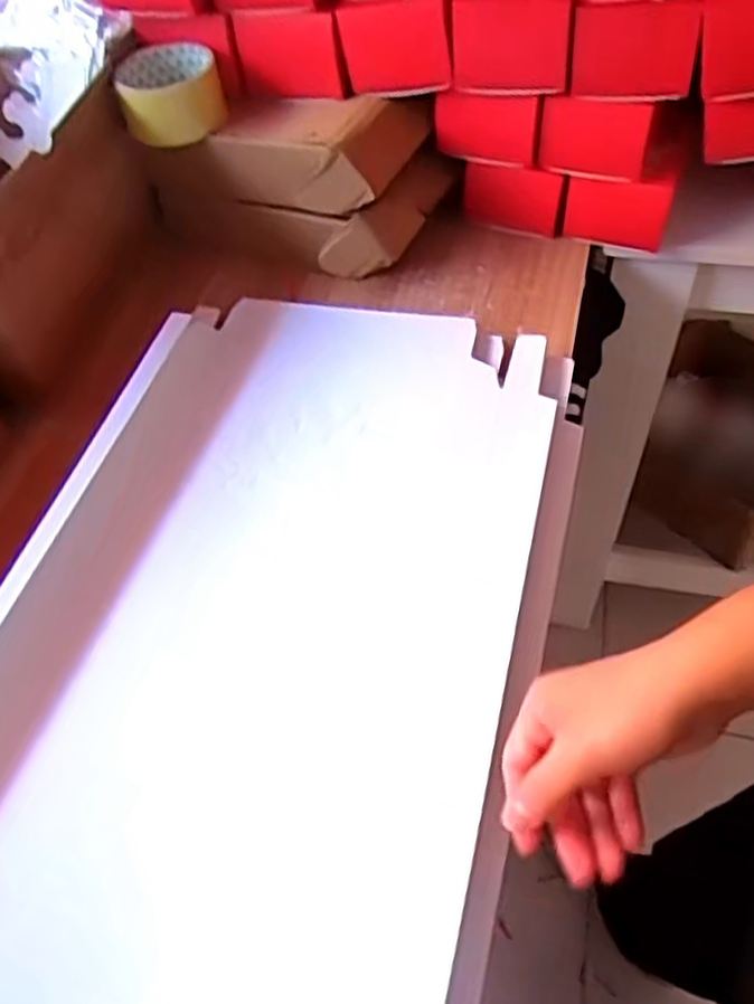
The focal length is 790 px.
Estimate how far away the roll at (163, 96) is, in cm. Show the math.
Edge pixels: (116, 93), (223, 93)
Real size ~ 9.0 cm
Size in the image = 223 - 116 = 107 px
Distance = focal length * real size / size in the image = 790 * 9.0 / 107 = 66.4 cm
